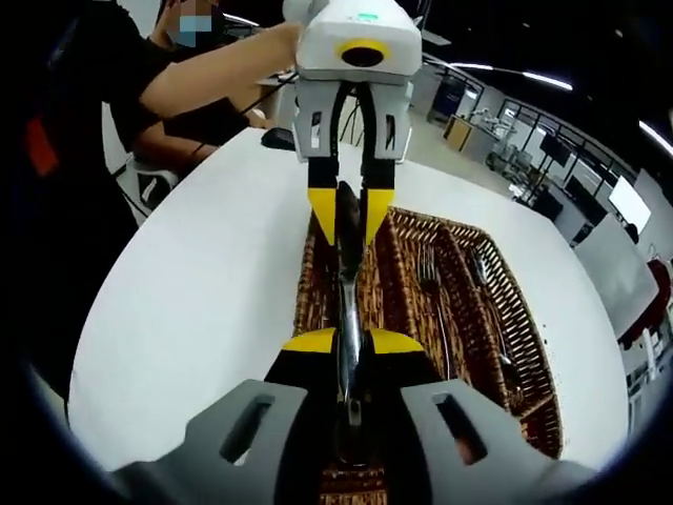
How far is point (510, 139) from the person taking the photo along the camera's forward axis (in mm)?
3808

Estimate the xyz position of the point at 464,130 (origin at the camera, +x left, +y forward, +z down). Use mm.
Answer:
(-2407, 3808, -2155)

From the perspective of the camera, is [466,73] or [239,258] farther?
[466,73]

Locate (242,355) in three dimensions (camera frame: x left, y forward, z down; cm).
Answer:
(8.5, 14.5, 9.6)

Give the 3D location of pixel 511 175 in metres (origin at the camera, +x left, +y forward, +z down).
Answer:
(-3.535, 3.746, -1.292)

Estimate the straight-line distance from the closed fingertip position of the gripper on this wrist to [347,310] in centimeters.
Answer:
1.6

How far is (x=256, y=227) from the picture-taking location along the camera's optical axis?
252 millimetres

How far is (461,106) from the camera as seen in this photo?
458.4cm

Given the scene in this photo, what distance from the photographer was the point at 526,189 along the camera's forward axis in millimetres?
3384

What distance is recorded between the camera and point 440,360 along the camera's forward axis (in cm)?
17.1

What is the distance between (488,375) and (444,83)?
6.41 m

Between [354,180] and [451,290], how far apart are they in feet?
0.84

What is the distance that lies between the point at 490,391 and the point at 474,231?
212 millimetres

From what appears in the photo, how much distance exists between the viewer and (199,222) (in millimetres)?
232

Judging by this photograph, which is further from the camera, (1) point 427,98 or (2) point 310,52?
(1) point 427,98

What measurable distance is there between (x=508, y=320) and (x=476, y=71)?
6.47 metres

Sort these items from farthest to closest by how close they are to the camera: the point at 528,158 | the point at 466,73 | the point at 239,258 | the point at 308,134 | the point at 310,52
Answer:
1. the point at 466,73
2. the point at 528,158
3. the point at 239,258
4. the point at 308,134
5. the point at 310,52

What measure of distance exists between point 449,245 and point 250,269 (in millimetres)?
228

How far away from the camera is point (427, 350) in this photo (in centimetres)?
17.7

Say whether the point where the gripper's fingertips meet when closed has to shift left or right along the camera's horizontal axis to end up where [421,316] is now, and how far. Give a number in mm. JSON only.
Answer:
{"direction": "right", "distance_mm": 63}

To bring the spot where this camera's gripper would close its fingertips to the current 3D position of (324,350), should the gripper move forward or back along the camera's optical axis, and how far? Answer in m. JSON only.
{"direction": "back", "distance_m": 0.044}

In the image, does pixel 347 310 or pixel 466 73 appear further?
pixel 466 73

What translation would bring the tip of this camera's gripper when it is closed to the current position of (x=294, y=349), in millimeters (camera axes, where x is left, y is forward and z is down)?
(33, -47, -8)

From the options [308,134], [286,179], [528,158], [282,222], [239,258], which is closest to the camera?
[308,134]

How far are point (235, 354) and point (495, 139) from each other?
5.25 metres

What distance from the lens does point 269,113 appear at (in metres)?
1.71

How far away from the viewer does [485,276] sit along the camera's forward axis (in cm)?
25.9
